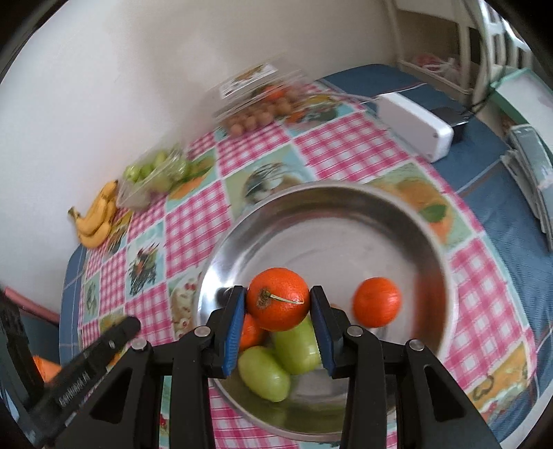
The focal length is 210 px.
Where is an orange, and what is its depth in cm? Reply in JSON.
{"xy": [277, 296], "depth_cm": 10.4}
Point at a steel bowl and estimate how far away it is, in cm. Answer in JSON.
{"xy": [340, 234], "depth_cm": 20.5}
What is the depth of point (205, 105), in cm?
37.9
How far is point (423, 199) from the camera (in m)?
0.18
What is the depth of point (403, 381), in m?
0.05
